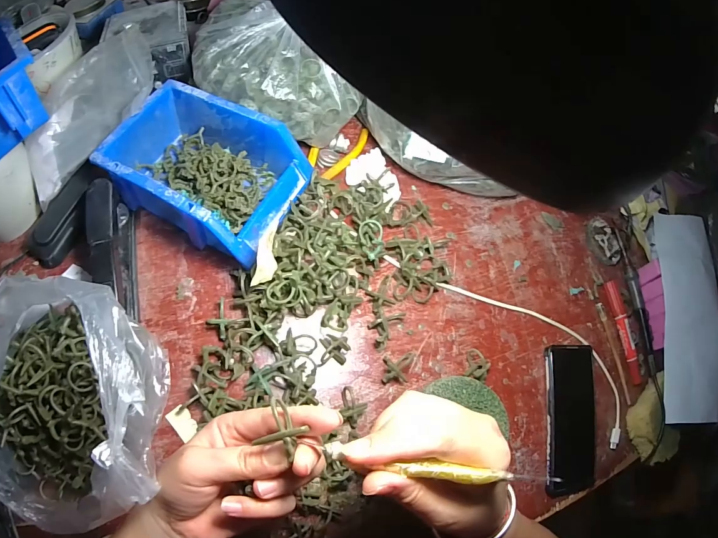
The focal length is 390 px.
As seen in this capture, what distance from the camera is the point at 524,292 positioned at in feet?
1.355

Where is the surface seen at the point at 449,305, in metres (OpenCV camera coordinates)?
(0.092, 0.036, 0.383)

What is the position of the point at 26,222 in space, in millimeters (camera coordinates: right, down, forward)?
(-353, -57, 297)

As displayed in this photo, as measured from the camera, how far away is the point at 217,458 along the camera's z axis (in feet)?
0.595

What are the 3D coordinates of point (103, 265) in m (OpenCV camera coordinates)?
(-0.212, -0.005, 0.270)

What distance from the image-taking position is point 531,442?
34.5 centimetres

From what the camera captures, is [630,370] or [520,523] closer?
[520,523]

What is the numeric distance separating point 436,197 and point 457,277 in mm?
97

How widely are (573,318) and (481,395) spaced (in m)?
0.184

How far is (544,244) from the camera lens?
448 mm

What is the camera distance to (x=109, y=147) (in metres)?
0.280

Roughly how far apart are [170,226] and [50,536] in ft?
1.105

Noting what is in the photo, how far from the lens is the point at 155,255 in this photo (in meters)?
0.331

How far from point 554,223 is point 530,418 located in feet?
0.833

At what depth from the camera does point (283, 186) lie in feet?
1.132

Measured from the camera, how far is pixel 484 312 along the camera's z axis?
389mm

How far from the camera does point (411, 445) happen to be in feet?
0.566

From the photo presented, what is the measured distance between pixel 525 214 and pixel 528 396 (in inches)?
8.82

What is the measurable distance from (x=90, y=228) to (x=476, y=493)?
1.158ft
